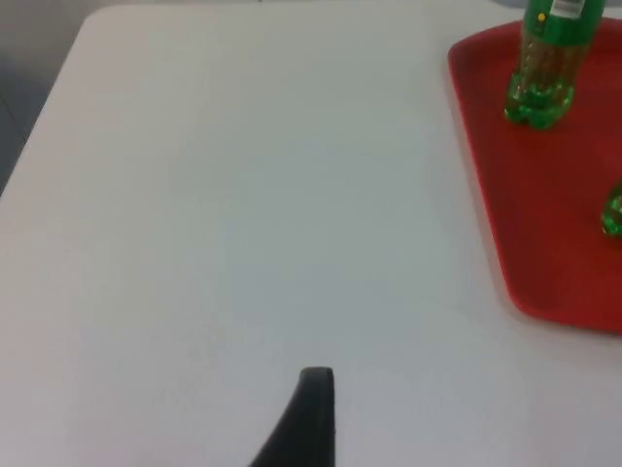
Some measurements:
Q1. Is the surface at (76,241) located more distant from the camera compared to the surface at (398,102)?
[A] No
[B] Yes
A1. [A] No

Q2. Is the surface at (377,172) located more distant from the camera compared to the surface at (604,393)?
[A] No
[B] Yes
A2. [B] Yes

Q3. Is the surface at (15,177) located more distant from the camera compared to the surface at (436,303)?
[A] No
[B] Yes
A3. [B] Yes

Q4. How far away from the viewer does the surface at (41,185) sit?
[A] 106.9 cm
[B] 55.0 cm
[C] 28.3 cm
[D] 14.5 cm
A4. [B] 55.0 cm

Q5. how far is the surface at (436,303) from the surface at (76,241) in real life
[A] 20.5 cm
[B] 30.2 cm
A5. [B] 30.2 cm

Q6. Kindly provide the distance between the surface at (398,102) and the surface at (41,185).
[A] 35.3 cm
[B] 20.6 cm
[C] 12.1 cm
A6. [A] 35.3 cm

